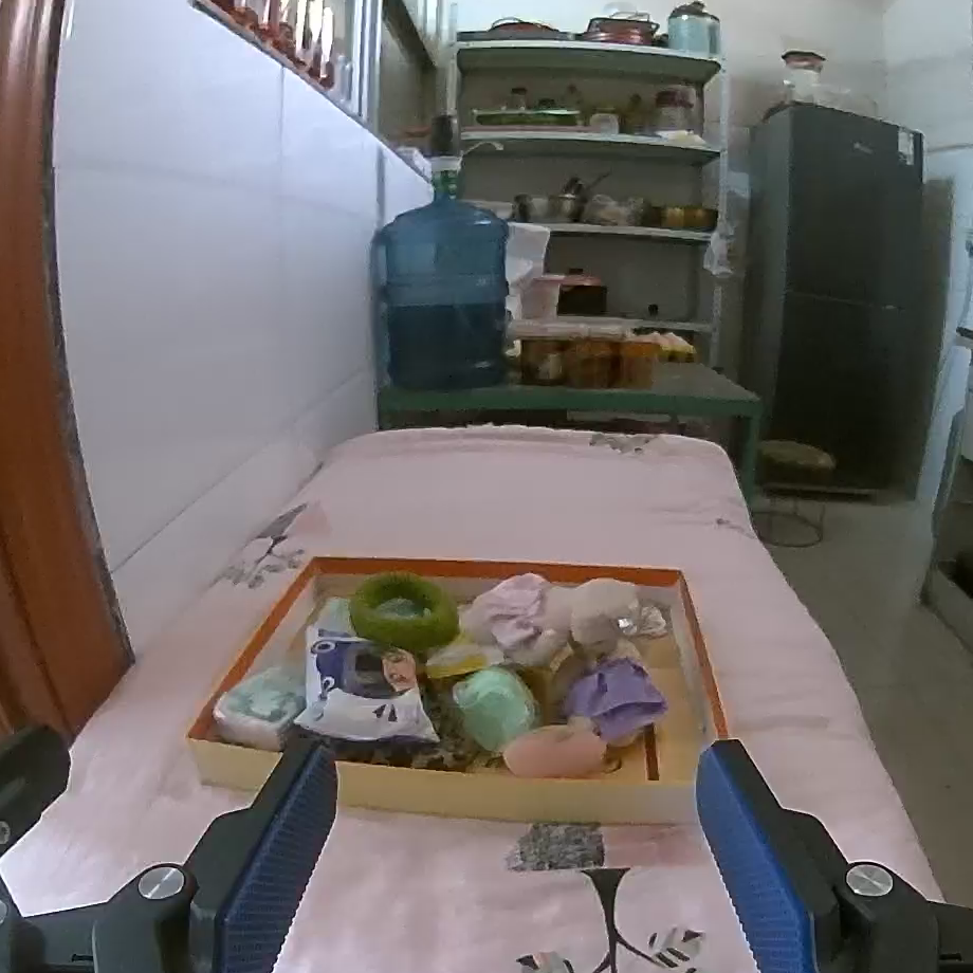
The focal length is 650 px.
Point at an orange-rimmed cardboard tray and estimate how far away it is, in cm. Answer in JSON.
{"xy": [448, 800], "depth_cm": 31.7}
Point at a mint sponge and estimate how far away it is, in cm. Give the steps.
Location: (496, 702)
Edges: (462, 729), (524, 684)
Span in pixels = √((524 − 462)² + (729 − 684)²) = 77 px
Actual span ≈ 4.2 cm
Depth = focal length × actual span ÷ span in pixels = 650 × 4.2 ÷ 77 = 35.5 cm
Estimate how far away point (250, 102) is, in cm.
53.8
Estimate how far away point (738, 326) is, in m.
2.342
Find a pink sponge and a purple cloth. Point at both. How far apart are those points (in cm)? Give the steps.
Pink sponge: at (554, 753), depth ≈ 31.4 cm
Purple cloth: at (617, 692), depth ≈ 36.3 cm
Gap across the image ≈ 4.3 cm
Depth gap = 36.3 − 31.4 = 4.9 cm
Straight-line distance = √(gap across the image² + depth gap²) = √(4.3² + 4.9²) = 6.5 cm
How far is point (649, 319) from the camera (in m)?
2.384
